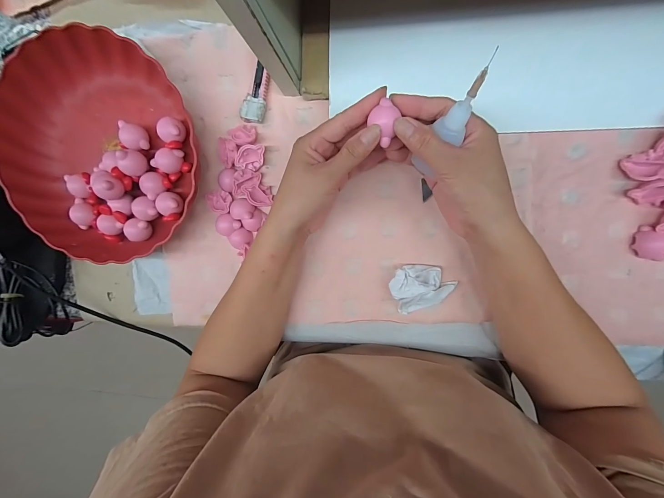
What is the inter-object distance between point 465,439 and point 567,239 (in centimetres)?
23.0

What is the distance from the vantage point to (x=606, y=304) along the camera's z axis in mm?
295

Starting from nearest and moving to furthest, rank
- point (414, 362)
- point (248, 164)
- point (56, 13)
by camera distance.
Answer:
point (414, 362), point (248, 164), point (56, 13)

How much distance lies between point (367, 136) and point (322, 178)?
0.052 meters

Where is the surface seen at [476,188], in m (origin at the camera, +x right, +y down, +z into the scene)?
(0.114, -0.048, 0.227)

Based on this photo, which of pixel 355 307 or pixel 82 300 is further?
pixel 82 300

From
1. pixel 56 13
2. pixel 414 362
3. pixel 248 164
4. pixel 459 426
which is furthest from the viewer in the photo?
pixel 56 13

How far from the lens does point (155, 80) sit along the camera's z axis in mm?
328

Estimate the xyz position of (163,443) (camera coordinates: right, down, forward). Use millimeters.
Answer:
(-131, 152, 224)

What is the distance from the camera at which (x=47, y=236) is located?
1.144ft

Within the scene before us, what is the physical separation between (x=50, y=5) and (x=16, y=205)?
0.265 m

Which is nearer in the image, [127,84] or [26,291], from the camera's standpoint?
[127,84]

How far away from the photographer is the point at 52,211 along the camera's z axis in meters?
0.358

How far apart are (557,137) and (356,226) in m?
0.225

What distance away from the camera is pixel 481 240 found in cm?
24.3

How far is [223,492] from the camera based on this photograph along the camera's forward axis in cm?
18.1

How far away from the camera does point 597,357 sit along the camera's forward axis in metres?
0.247

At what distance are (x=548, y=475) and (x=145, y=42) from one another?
1.831 ft

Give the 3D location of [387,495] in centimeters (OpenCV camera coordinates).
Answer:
(3.3, 14.5, 17.0)

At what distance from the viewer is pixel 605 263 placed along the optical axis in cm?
29.5

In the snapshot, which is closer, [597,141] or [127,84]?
[597,141]

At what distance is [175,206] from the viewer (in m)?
0.333

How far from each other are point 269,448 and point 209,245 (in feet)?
0.800
